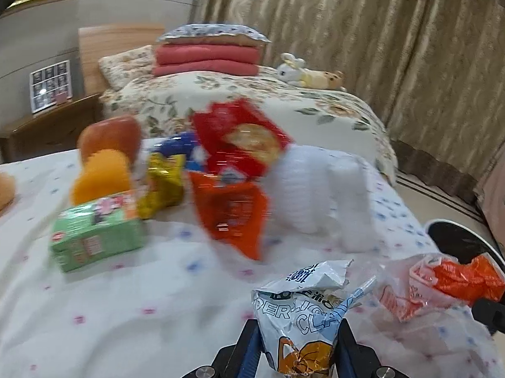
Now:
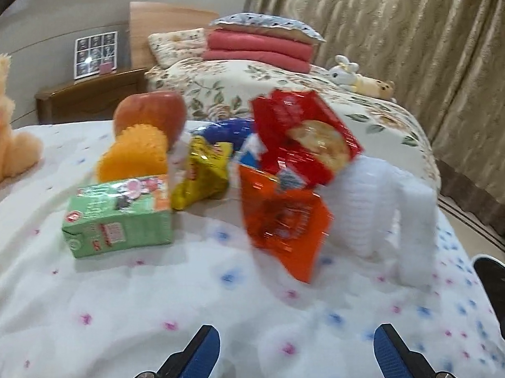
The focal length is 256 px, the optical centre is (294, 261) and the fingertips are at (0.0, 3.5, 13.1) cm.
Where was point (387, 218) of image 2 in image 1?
[323, 196]
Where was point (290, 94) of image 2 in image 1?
[224, 105]
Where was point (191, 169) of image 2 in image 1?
[152, 182]
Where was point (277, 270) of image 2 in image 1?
[232, 254]
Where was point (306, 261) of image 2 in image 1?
[253, 242]
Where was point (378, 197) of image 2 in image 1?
[310, 178]
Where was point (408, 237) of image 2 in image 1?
[344, 209]
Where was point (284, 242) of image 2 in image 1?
[234, 229]
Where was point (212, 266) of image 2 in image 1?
[179, 259]
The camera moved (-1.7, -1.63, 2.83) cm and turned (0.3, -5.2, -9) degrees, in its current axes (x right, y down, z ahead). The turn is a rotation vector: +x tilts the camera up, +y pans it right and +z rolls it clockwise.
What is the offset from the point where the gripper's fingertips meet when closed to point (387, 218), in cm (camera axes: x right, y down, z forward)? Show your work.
Same point in image 1: (323, 196)
Lens distortion: too large to triangulate
Estimated depth: about 16.7 cm
Right of the camera: about 6.4 cm
Down from the camera: about -3.0 cm
Offset = (right, down, depth) - fingertips = (6.4, -3.0, 16.7) - (0.0, 3.5, 13.1) = (6.4, -6.5, 3.6) cm
Between the fingers? no
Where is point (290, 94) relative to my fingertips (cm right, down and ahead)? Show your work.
Same point in image 1: (224, 105)
Lens distortion: too large to triangulate
Estimated depth: about 13.4 cm
Right of the camera: about -0.2 cm
Down from the camera: about -10.3 cm
Offset = (right, down, depth) - fingertips = (-0.2, -10.3, 13.4) - (0.0, 3.5, 13.1) = (-0.2, -13.8, 0.3) cm
Between the fingers? no
